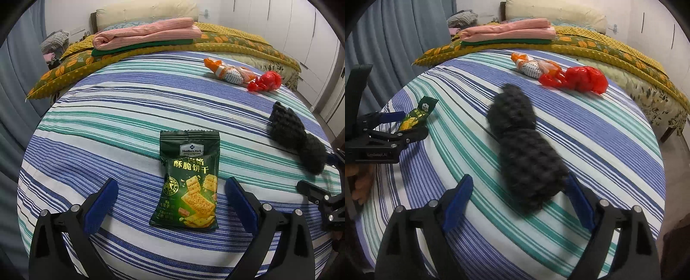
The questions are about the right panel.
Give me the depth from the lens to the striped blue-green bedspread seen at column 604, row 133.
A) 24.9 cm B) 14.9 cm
B) 14.9 cm
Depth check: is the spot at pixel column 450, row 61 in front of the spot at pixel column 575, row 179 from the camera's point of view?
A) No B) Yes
A) No
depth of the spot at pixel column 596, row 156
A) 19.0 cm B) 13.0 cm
B) 13.0 cm
